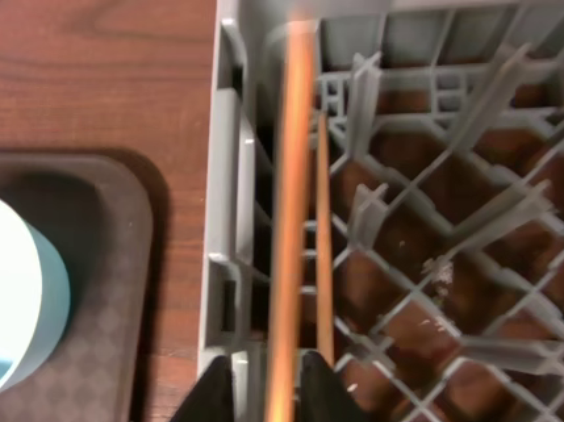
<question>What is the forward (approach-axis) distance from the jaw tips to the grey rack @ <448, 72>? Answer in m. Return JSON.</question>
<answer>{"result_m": 0.179}</answer>
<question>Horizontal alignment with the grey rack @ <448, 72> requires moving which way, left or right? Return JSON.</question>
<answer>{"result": "right"}</answer>
